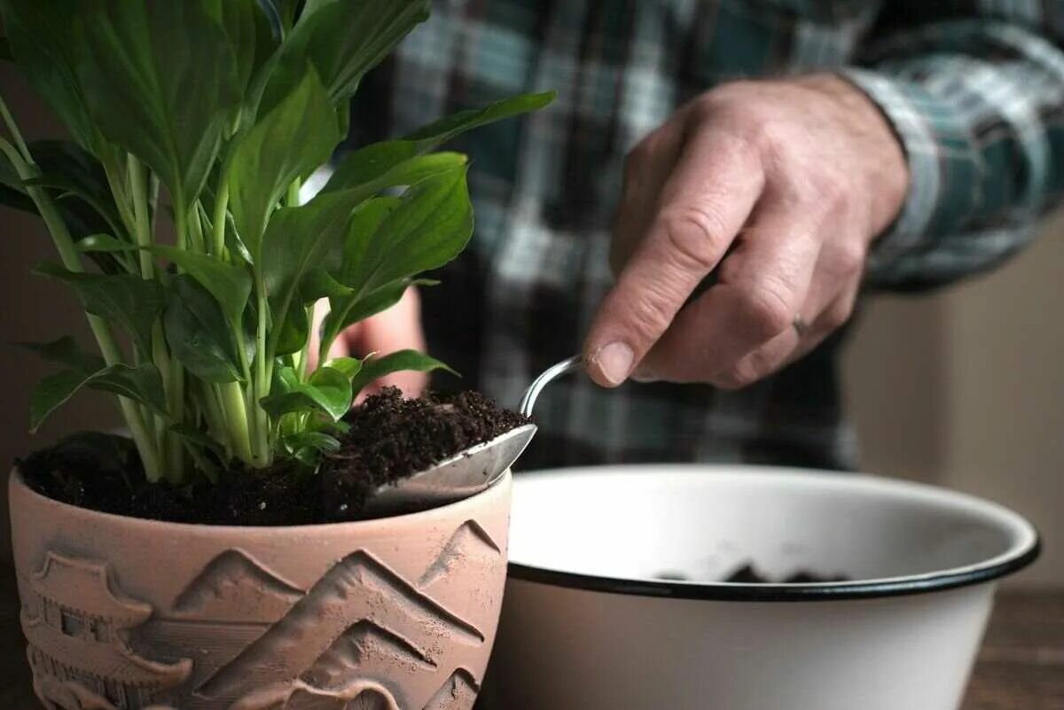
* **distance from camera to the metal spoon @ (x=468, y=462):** 568mm
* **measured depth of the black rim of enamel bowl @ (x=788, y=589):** 628mm
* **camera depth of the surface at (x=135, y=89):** 520mm
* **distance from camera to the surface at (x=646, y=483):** 804mm
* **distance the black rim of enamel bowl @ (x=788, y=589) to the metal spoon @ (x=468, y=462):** 132mm
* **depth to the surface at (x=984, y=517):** 744mm
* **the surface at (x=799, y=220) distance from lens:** 751mm
